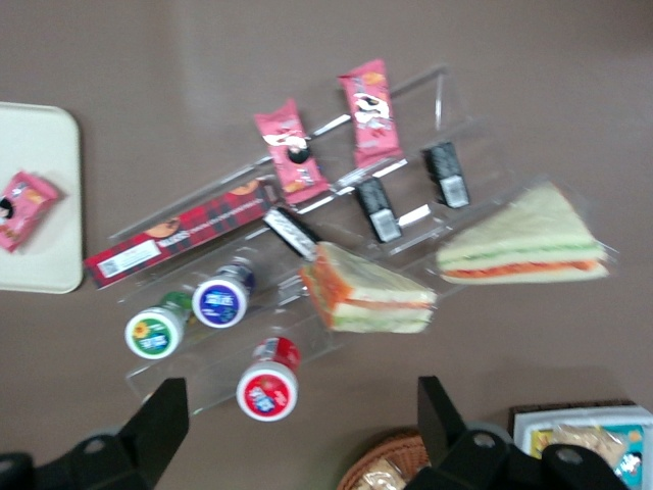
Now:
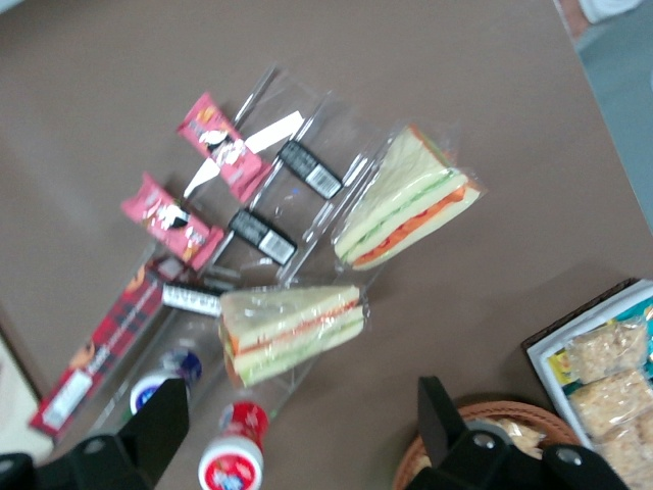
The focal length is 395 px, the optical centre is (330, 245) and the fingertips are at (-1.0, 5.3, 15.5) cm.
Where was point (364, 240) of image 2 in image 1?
[473, 259]
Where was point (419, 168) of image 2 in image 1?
[566, 227]
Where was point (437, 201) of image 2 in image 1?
[562, 261]
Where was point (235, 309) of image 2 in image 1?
[340, 261]
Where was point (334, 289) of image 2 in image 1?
[418, 285]
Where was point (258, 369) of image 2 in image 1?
[348, 321]
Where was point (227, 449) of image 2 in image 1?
[276, 373]
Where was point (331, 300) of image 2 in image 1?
[415, 293]
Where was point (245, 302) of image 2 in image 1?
[346, 258]
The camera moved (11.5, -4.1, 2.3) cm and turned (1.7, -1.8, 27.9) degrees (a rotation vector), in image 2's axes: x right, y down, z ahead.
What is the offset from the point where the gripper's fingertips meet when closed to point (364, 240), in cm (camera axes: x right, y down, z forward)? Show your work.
In image 1: (473, 259)
Lens distortion: small
Corrected for the turn = (473, 259) rotated by (-1.7, 1.8, -27.9) degrees = (479, 198)
Disparity in x = 479 - 364 = 115 px
Pixels from centre = 479 - 330 = 149 px
Depth = (focal length × move right - pixels from centre × move ahead) / disparity = (395 × 11.5 - 149 × 2.3) / 115 = (4542.5 - 342.7) / 115 = 4199.8 / 115 = 36.5 cm
Right of the camera = (x - centre x) × depth / focal length = (364 - 330) × 36.5 / 395 = 3.1 cm
Down from the camera = (y - centre y) × depth / focal length = (240 - 245) × 36.5 / 395 = -0.5 cm
From the fingertips = (right, down, depth) - fingertips = (3.1, -0.5, 36.5) - (-1.0, 5.3, 15.5) = (4.1, -5.8, 21.0) cm
Is that point where the fingertips would close? no
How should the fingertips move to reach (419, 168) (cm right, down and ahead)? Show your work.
In image 1: (566, 227)
Lens distortion: small
Corrected for the turn = (566, 227) rotated by (-1.7, 1.8, -27.9) degrees = (548, 125)
Disparity in x = 548 - 419 = 129 px
Pixels from centre = 548 - 330 = 218 px
Depth = (focal length × move right - pixels from centre × move ahead) / disparity = (395 × 11.5 - 218 × 2.3) / 129 = (4542.5 - 501.4) / 129 = 4041.1 / 129 = 31.3 cm
Right of the camera = (x - centre x) × depth / focal length = (419 - 330) × 31.3 / 395 = 7.1 cm
Down from the camera = (y - centre y) × depth / focal length = (168 - 245) × 31.3 / 395 = -6.1 cm
From the fingertips = (right, down, depth) - fingertips = (7.1, -6.1, 31.3) - (-1.0, 5.3, 15.5) = (8.1, -11.4, 15.8) cm
Is that point where the fingertips would close? no
